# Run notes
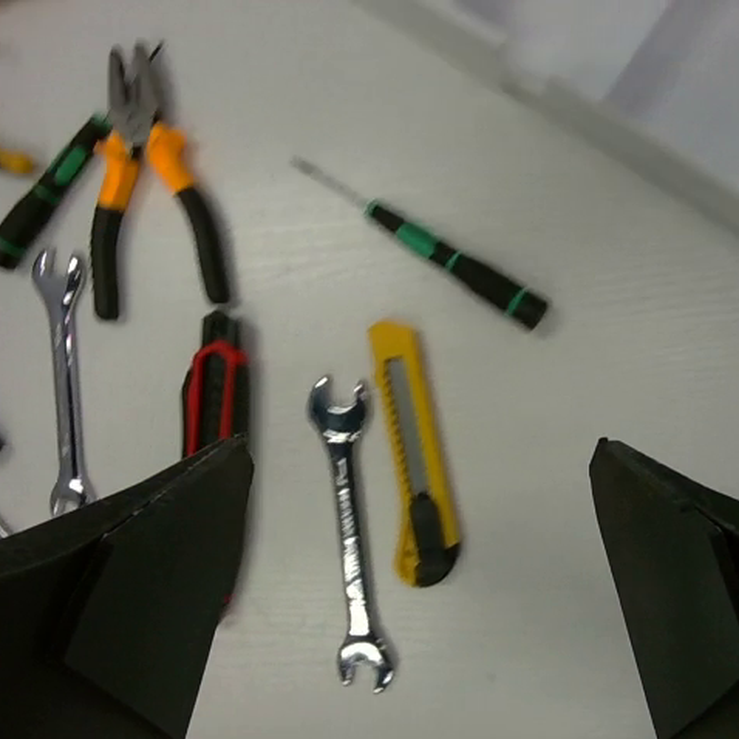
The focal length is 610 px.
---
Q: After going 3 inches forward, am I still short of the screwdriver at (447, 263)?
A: Yes.
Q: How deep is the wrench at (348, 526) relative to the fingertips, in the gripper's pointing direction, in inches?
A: Approximately 2 inches.
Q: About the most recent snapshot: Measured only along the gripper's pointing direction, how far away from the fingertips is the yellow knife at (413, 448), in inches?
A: Approximately 3 inches.
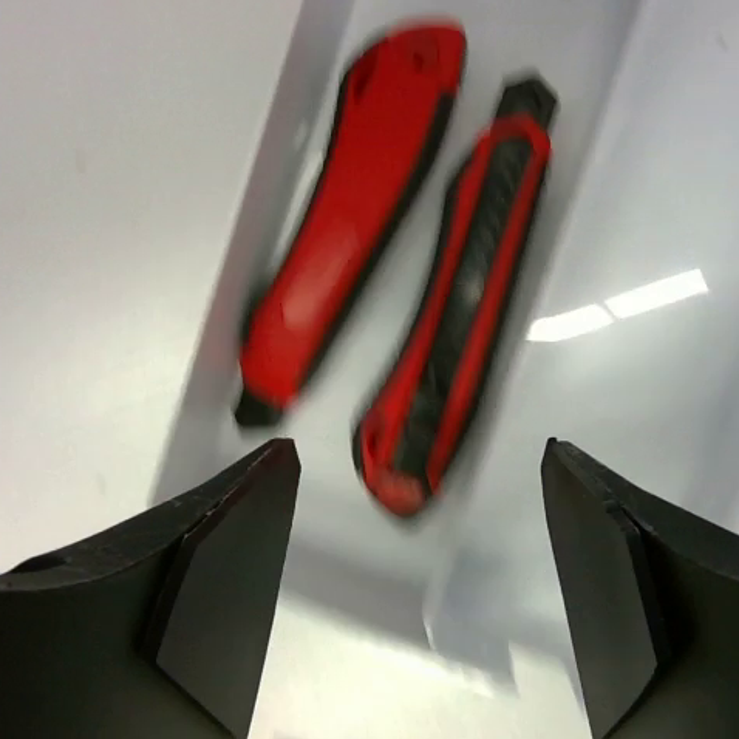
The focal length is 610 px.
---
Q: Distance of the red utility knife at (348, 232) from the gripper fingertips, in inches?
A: Approximately 3 inches.
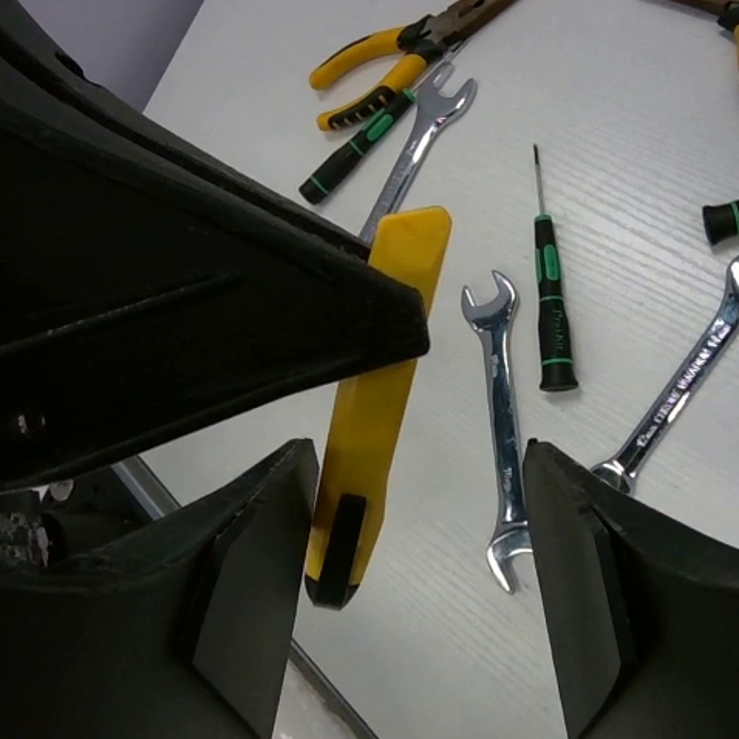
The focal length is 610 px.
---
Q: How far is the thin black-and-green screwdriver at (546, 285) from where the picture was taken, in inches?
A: Approximately 13 inches.
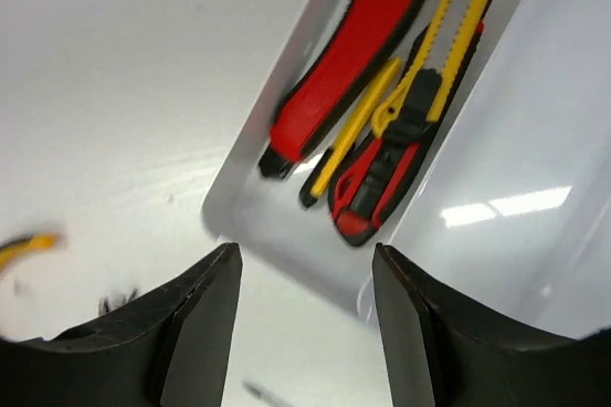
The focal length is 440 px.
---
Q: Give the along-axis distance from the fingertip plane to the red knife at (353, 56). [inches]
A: Approximately 5 inches.
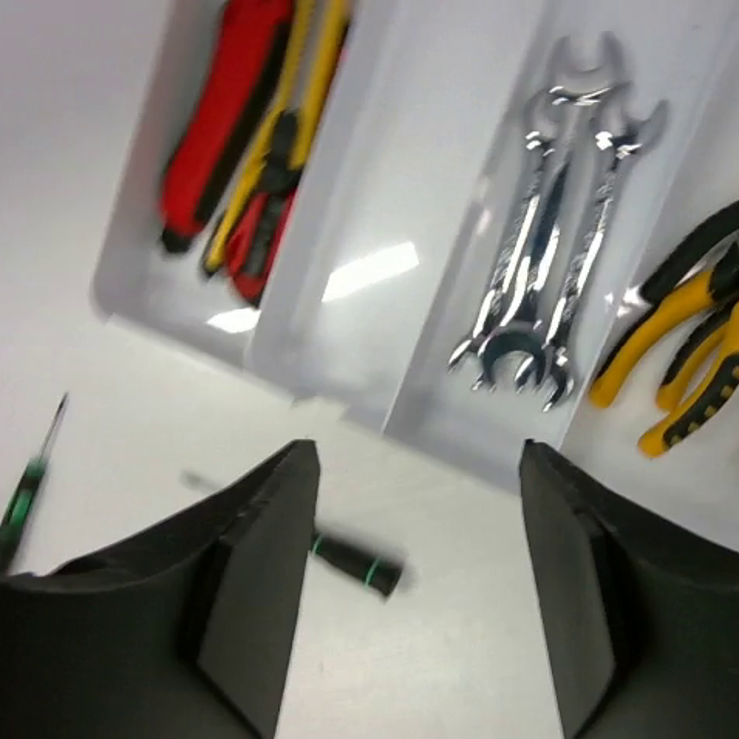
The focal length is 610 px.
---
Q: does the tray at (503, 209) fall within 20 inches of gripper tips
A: Yes.
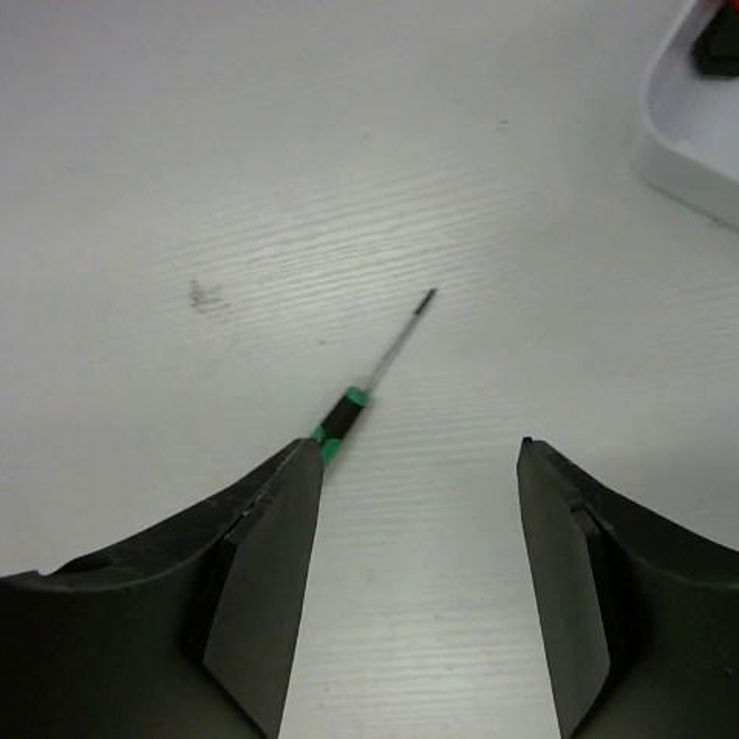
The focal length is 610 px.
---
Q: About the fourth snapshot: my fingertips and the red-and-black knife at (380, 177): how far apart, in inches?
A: Approximately 4 inches.
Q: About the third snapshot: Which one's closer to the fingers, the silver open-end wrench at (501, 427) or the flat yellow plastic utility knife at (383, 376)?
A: The flat yellow plastic utility knife.
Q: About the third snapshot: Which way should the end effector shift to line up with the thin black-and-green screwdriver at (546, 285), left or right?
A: Right.
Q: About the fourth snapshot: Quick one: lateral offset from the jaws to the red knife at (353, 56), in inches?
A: 1 inch right.
